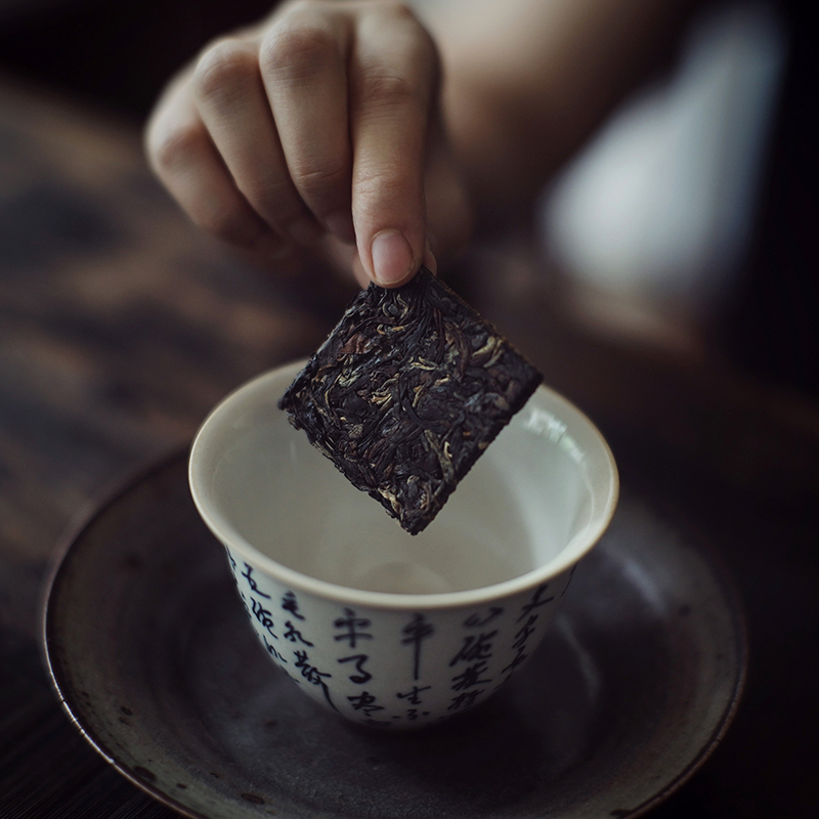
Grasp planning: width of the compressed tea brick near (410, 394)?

3.9 cm

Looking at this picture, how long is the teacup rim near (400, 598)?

7.4 cm

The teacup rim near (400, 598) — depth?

19.6 cm

